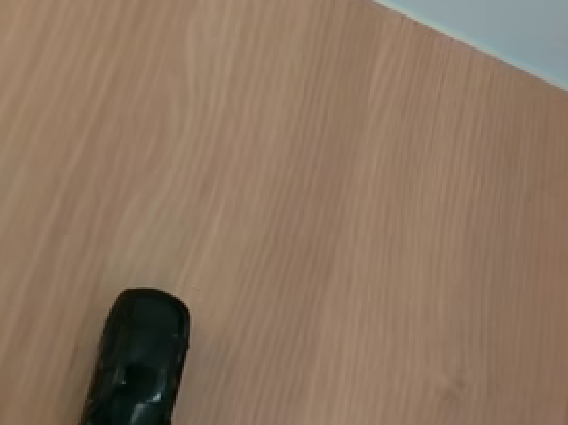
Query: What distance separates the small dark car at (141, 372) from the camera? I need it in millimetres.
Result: 247 mm.
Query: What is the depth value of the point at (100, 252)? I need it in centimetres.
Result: 27.9 cm.
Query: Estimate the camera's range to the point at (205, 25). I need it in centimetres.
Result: 33.9 cm.
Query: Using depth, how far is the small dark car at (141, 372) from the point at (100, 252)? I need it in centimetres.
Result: 5.3 cm.
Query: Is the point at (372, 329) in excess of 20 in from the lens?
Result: No.
